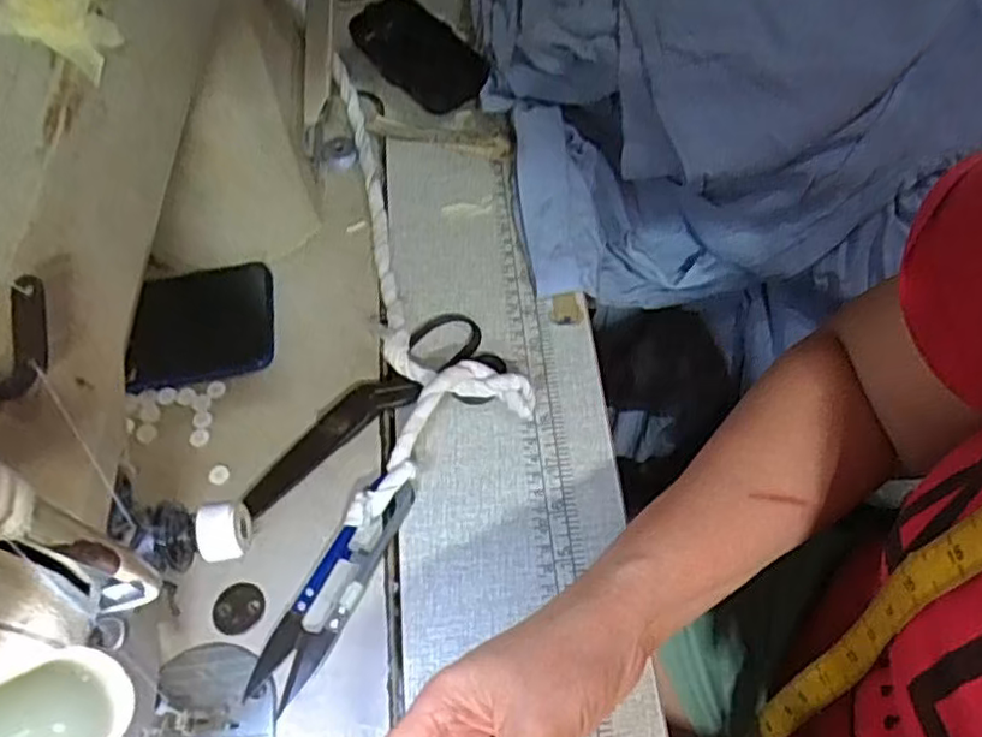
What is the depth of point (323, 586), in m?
0.366
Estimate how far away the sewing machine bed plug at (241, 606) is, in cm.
37.4
